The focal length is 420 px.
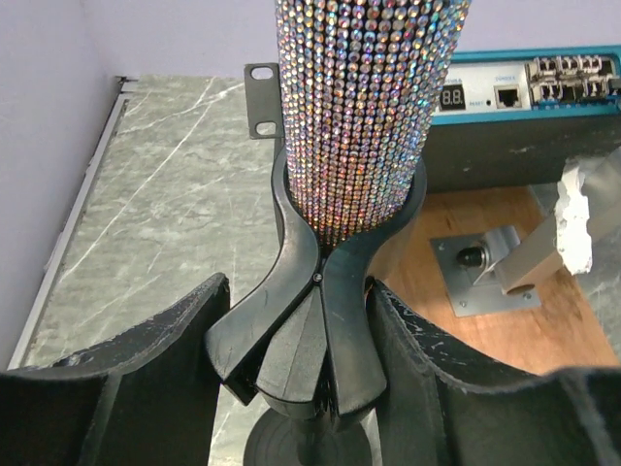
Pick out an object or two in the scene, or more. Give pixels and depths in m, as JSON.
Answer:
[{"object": "clip", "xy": [327, 301], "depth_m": 0.114}]

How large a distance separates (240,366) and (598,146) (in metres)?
0.34

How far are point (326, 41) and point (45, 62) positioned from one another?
0.55 m

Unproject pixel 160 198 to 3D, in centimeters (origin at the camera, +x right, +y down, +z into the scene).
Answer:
(-18.8, -4.3, 52.8)

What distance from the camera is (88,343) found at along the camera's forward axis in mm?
424

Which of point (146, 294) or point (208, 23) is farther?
point (208, 23)

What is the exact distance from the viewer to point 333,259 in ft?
0.40

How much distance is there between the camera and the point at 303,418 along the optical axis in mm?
112

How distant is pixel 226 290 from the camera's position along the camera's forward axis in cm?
14.1

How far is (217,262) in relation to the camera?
0.48m

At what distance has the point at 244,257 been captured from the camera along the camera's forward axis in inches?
19.14

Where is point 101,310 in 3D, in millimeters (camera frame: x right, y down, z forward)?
(-221, 81, 443)

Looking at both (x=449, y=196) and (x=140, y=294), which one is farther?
(x=449, y=196)

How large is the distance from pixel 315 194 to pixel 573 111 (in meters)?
0.21

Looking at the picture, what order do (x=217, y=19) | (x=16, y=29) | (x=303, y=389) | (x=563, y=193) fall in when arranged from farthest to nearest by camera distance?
1. (x=217, y=19)
2. (x=16, y=29)
3. (x=563, y=193)
4. (x=303, y=389)

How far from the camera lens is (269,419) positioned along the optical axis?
0.38 meters

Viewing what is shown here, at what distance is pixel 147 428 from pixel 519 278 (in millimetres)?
379

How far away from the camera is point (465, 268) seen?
0.47 m
